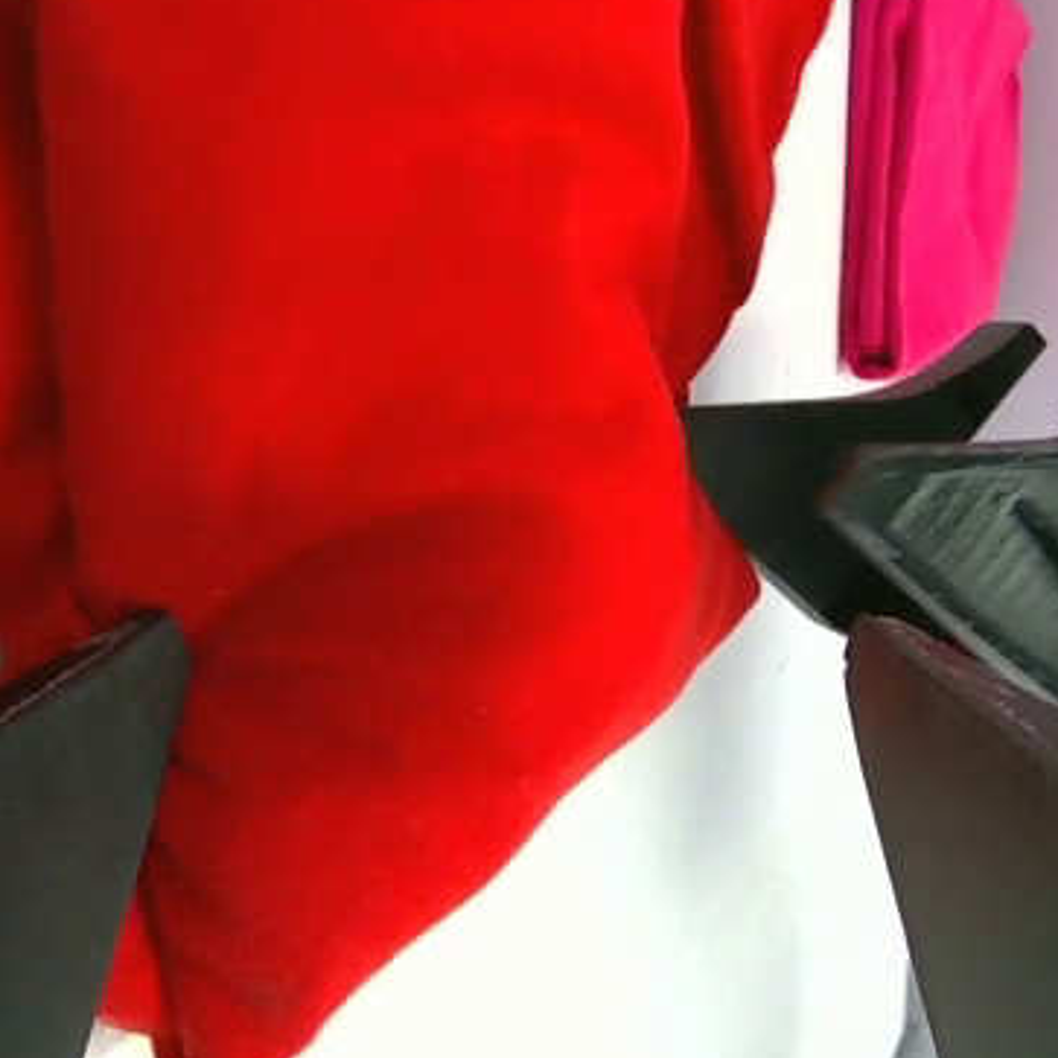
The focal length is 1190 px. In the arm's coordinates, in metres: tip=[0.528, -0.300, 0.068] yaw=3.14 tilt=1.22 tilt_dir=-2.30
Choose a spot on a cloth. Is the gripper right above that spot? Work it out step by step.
Cloth: at (330, 129)
Going straight down, the gripper lands at: (385, 641)
Offset right in the image ≈ -0.009 m
Offset up in the image ≈ 0.063 m
Image right, in the arm's axes = (cos(yaw), sin(yaw)) = (cos(3.14), sin(3.14)) = (-1.000, 0.002)
Image up, in the arm's axes = (-sin(yaw), cos(yaw)) = (-0.002, -1.000)
Move = offset right · image right + offset up · image up = -0.009 · (-1.000, 0.002) + 0.063 · (-0.002, -1.000) = (0.009, -0.063) m
New position = tip + move = (0.528, -0.300) + (0.009, -0.063) = (0.537, -0.363) m
Length of the move = √(0.009² + (-0.063)²) = 0.064 m
Lined up (within 0.02 m)? 0.064 ≥ 0.02, so no
